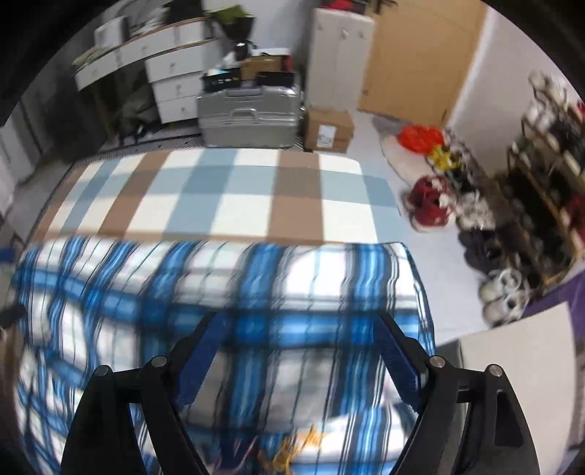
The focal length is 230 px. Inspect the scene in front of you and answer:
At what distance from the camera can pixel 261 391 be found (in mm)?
145

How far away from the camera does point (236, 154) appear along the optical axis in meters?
0.318

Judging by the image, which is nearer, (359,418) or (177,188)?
(359,418)

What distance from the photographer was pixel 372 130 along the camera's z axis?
48.23 inches

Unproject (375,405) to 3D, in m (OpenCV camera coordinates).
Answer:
(0.061, 0.124, 0.145)

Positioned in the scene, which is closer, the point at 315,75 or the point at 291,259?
the point at 291,259

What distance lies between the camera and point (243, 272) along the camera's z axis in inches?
6.87

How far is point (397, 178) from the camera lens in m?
0.963

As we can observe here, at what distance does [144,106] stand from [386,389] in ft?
5.430

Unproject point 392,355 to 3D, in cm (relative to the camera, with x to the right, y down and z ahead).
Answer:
(4.0, 4.5, 8.6)

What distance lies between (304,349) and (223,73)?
984 millimetres

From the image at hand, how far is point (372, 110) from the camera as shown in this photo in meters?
1.385

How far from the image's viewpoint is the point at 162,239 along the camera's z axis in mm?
226

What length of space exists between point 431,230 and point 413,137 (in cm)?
64.2

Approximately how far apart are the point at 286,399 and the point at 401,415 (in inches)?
4.03

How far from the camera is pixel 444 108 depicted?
1.250 metres

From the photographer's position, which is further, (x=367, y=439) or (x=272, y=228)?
(x=272, y=228)

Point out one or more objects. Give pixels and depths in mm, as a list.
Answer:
- silver suitcase (249, 113): 789 mm
- cardboard box (329, 130): 909 mm
- garment (256, 285): 168 mm
